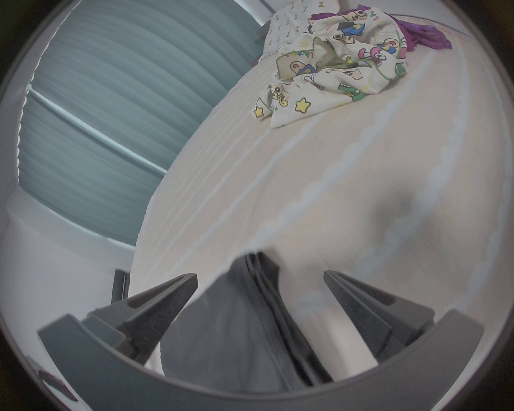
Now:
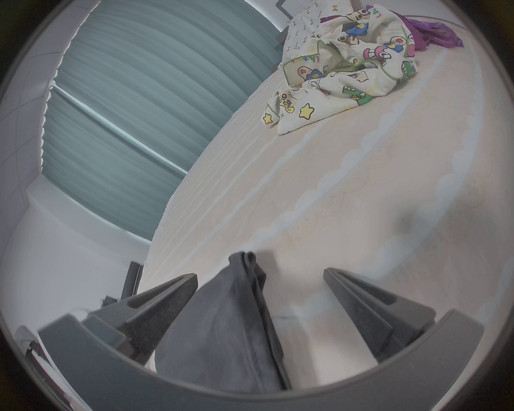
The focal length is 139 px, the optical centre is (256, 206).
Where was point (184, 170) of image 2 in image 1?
[163, 169]
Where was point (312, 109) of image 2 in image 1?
[308, 103]
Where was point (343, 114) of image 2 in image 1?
[338, 109]
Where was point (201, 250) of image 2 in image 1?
[199, 250]
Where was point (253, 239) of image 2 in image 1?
[260, 233]
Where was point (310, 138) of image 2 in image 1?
[307, 132]
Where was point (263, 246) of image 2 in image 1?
[272, 239]
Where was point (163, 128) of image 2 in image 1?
[140, 125]
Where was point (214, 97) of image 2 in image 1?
[194, 92]
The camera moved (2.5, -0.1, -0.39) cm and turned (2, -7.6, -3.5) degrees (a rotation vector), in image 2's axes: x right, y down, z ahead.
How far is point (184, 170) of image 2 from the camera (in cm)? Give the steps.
Match in image 1: (163, 169)
Lens distortion: too large to triangulate
Estimated depth ≈ 146.9 cm
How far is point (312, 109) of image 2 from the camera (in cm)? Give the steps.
Match in image 1: (308, 103)
Lens distortion: too large to triangulate
Estimated depth ≈ 15.4 cm
